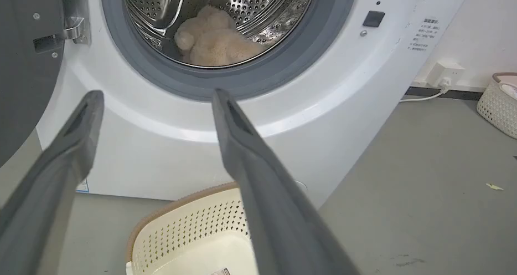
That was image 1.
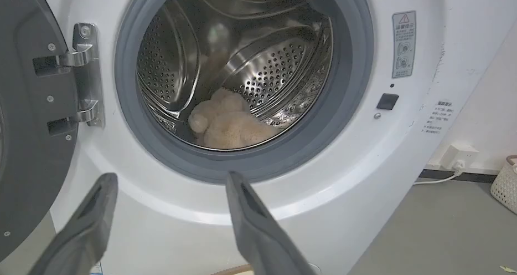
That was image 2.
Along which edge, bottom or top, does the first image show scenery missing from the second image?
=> Bottom.
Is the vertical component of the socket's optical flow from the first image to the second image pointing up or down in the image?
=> Down.
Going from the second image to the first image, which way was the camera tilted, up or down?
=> Down.
